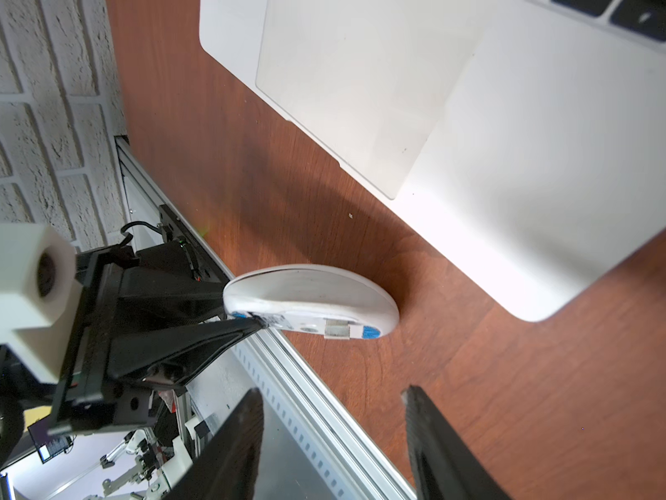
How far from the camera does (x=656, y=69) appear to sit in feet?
0.27

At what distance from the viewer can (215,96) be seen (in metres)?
0.26

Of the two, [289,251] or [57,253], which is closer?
[57,253]

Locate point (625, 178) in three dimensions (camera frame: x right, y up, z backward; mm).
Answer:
(99, 23, -92)

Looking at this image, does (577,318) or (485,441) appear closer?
(577,318)

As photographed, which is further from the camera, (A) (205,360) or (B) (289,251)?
(B) (289,251)

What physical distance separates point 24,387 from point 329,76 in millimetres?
239

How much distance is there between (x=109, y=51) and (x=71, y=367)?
1.708 ft

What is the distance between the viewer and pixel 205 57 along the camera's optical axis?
25.3cm

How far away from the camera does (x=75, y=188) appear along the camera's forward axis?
544 mm

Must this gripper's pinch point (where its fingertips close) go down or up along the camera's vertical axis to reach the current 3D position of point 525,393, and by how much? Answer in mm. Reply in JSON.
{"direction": "down", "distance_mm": 20}

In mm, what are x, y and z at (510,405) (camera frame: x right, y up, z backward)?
(97, -79, -153)

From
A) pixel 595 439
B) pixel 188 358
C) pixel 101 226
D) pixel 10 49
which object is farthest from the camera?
pixel 101 226

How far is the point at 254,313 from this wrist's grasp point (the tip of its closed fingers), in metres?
0.09

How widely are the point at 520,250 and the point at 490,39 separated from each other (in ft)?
0.26

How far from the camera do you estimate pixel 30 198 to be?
0.51 meters

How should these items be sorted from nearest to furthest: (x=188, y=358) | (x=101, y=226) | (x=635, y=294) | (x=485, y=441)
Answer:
1. (x=635, y=294)
2. (x=485, y=441)
3. (x=188, y=358)
4. (x=101, y=226)

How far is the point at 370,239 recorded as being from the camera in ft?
0.61

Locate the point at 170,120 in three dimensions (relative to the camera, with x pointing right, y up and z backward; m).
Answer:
(-0.197, 0.147, -0.343)

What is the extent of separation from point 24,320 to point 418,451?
15.6cm

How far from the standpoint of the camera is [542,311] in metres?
0.12

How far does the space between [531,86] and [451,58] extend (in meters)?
0.03

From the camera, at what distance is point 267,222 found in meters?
0.26

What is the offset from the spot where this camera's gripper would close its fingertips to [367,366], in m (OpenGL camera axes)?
(0.026, -0.037, -0.128)

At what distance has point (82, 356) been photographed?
154 millimetres

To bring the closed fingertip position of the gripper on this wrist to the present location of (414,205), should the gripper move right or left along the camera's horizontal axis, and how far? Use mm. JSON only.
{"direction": "right", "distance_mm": 41}
